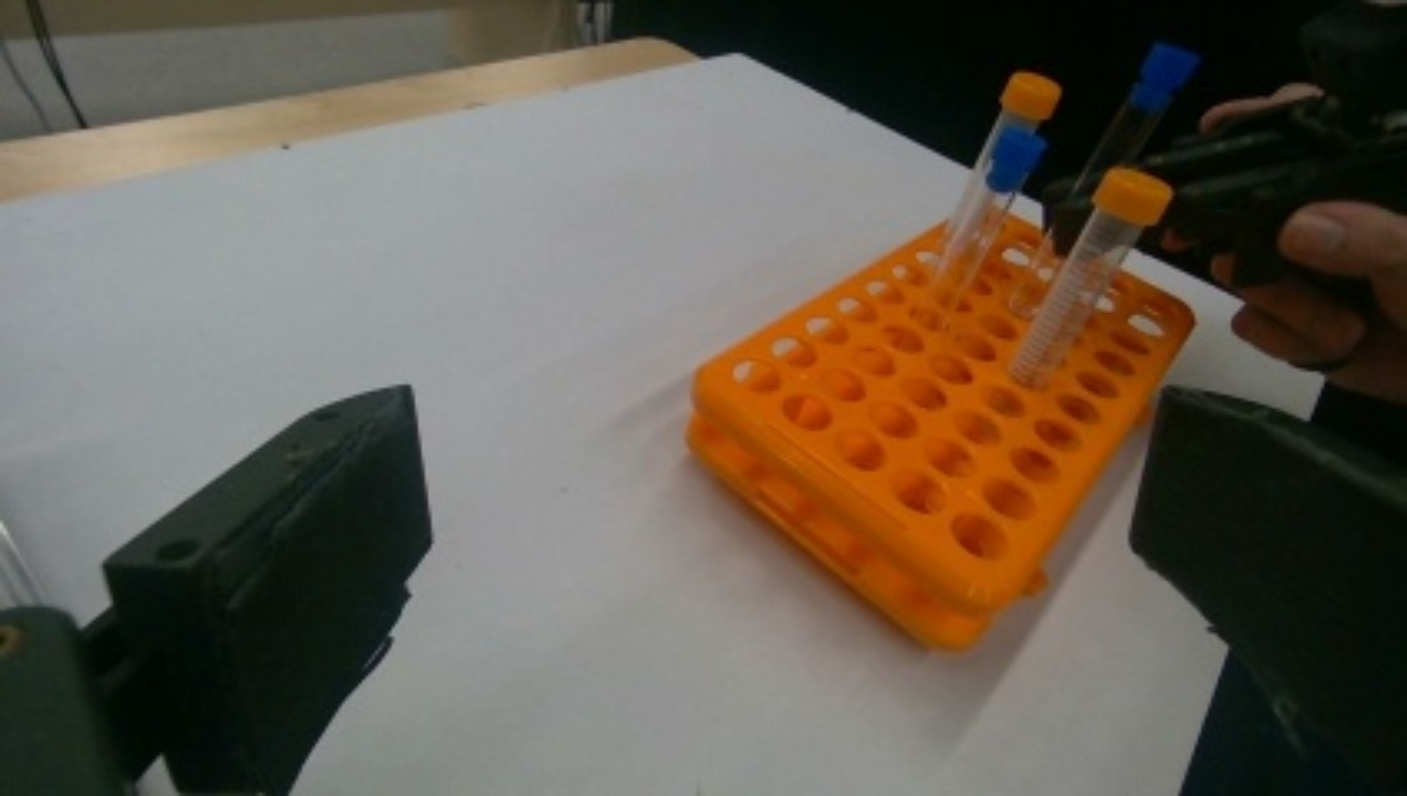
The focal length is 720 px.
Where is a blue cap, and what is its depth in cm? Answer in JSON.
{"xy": [1017, 147], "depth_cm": 25.2}
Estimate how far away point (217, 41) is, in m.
1.945
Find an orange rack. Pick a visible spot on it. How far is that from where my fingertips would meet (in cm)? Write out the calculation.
Where the fingertips would meet: at (768, 438), depth ~ 11.2 cm
Orange rack: at (920, 465), depth ~ 23.6 cm
Forward = object depth - fingertip depth = 23.6 - 11.2 = 12.4 cm
Right of the fingertips ~ 6.2 cm
Down from the fingertips ~ 1.6 cm
Straight-line distance = sqrt(forward**2 + right**2 + down**2) = sqrt(12.4**2 + 6.2**2 + 1.6**2) = 14.0 cm
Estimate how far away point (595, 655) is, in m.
0.221
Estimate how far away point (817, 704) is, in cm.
22.2
